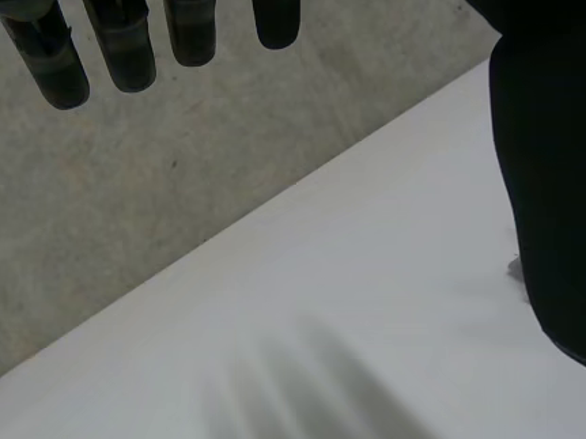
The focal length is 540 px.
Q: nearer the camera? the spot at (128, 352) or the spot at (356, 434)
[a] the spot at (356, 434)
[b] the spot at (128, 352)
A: a
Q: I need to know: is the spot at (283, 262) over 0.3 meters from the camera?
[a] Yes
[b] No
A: a
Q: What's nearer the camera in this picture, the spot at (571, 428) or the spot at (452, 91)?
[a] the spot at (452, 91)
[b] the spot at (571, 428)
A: b
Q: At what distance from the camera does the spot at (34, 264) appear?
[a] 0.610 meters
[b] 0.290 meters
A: a
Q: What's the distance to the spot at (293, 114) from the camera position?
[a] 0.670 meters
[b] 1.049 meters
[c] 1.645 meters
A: a
